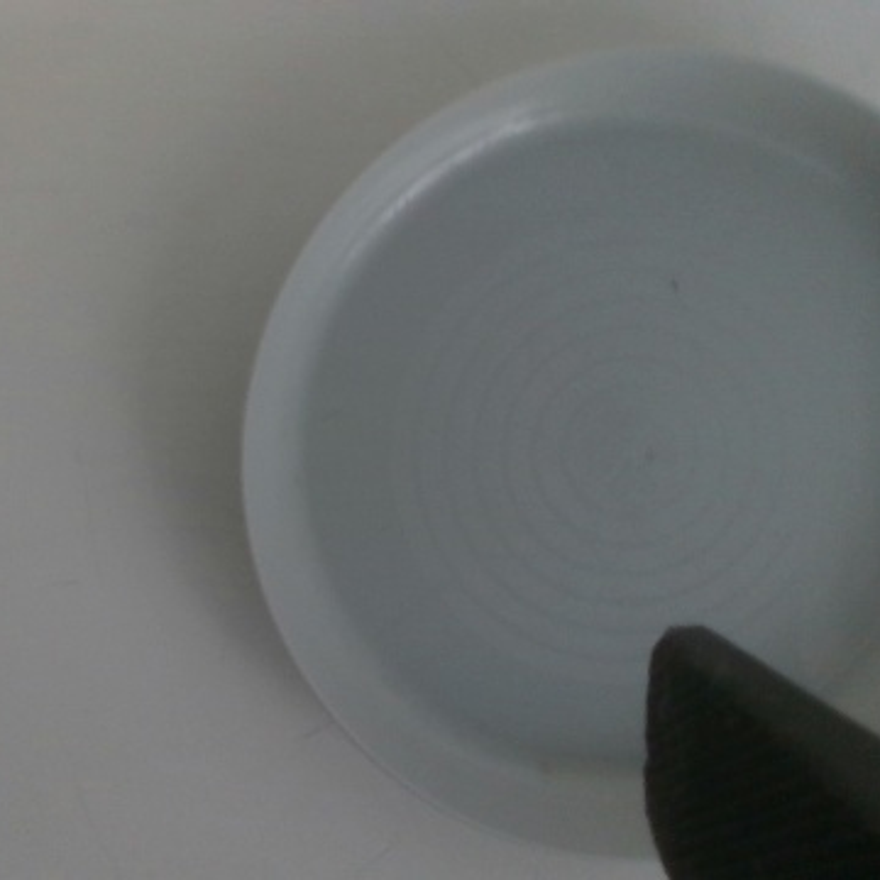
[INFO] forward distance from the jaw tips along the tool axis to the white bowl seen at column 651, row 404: 14.9 centimeters.
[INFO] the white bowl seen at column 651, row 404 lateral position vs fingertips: Right by 8.4 centimeters.
